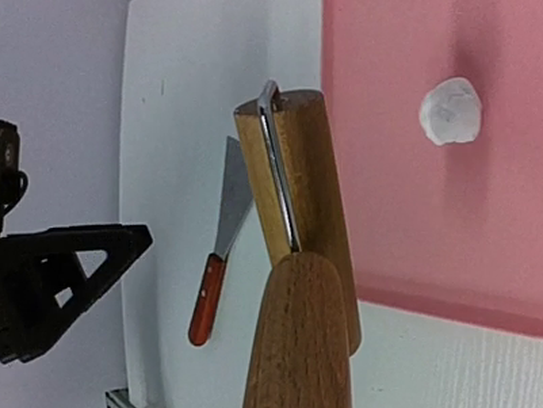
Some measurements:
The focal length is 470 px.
Under 500 millimetres from the camera, the surface at (95,209)? No.
the camera and the surface at (534,26) more than 600 millimetres apart? No.
Which is farther from the spot the photo was taken from, the surface at (465,145) or the surface at (542,334)? Tell me briefly. The surface at (465,145) is the farther one.
